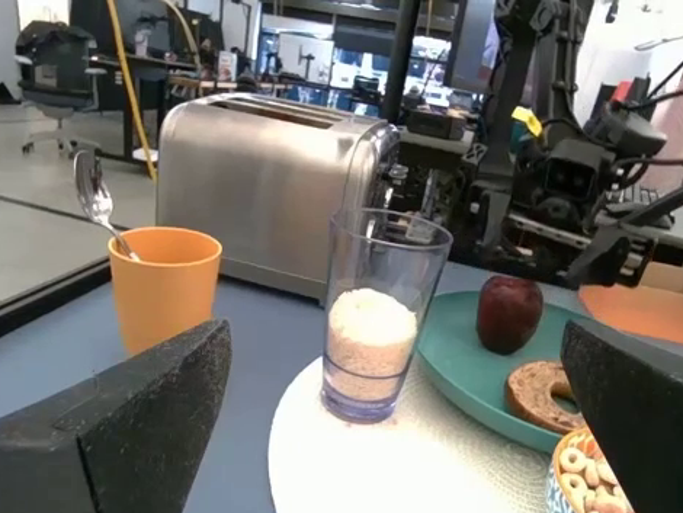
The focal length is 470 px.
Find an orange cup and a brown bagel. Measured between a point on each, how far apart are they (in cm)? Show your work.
Orange cup: at (164, 284), depth: about 33.7 cm
Brown bagel: at (535, 382), depth: about 40.9 cm
Difference in the image plane: about 30.7 cm
Depth difference = 40.9 - 33.7 = 7.2 cm
Straight-line distance = sqrt(difference in the image plane^2 + depth difference^2) = sqrt(30.7^2 + 7.2^2) = 31.5 cm
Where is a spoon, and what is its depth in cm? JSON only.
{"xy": [96, 202], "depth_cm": 33.9}
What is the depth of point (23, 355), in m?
0.380
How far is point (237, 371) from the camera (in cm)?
40.6
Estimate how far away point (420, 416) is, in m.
0.388
